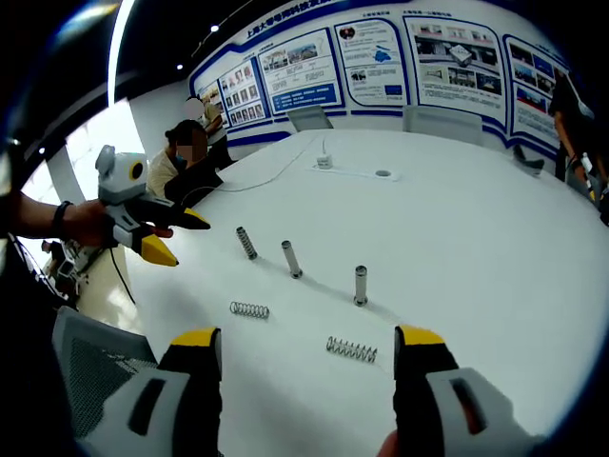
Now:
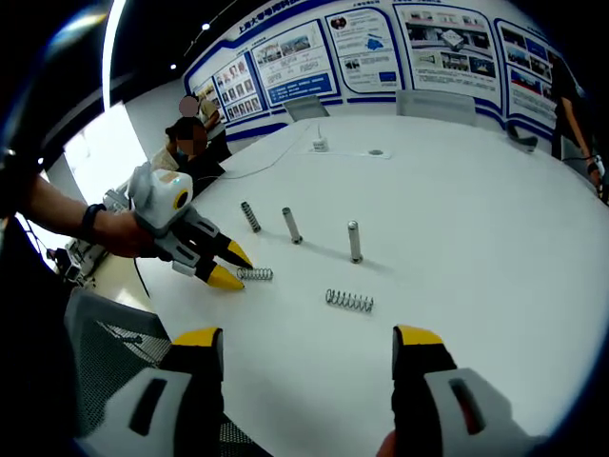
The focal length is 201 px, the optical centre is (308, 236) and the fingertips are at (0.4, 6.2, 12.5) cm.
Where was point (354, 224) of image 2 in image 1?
[363, 270]
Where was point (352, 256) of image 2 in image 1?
[356, 298]
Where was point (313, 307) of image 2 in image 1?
[312, 354]
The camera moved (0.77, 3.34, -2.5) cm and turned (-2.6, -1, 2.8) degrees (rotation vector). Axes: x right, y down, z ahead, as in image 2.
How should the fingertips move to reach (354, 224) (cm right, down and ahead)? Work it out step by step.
In image 1: (363, 270)
Lens distortion: small
Corrected for the turn = (363, 270) rotated by (2.6, 1, -2.8) degrees = (368, 258)
Shift in y = 258 - 224 = 34 px
Pixels from centre = 258 - 236 = 22 px
Depth = (focal length * move down - pixels from centre * move ahead) / shift = (201 * 3.34 - 22 * (-2.5)) / 34 = (671.34 - (-55)) / 34 = 726.34 / 34 = 21.4 cm
Right of the camera = (x - centre x) * depth / focal length = (354 - 308) * 21.4 / 201 = 4.9 cm
Down from the camera = (y - centre y) * depth / focal length = (224 - 236) * 21.4 / 201 = -1.3 cm
From the fingertips = (right, down, depth) - fingertips = (4.9, -1.3, 21.4) - (0.4, 6.2, 12.5) = (4.5, -7.5, 8.9) cm
Is that point where the fingertips would close? no
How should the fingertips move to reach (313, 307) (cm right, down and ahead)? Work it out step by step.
In image 1: (312, 354)
Lens distortion: too large to triangulate
Depth by eye: about 21.1 cm
Right of the camera: about 0.6 cm
Down from the camera: about 7.9 cm
From the fingertips = (right, down, depth) - fingertips = (0.6, 7.9, 21.1) - (0.4, 6.2, 12.5) = (0.2, 1.7, 8.6) cm
Is that point where the fingertips would close? no
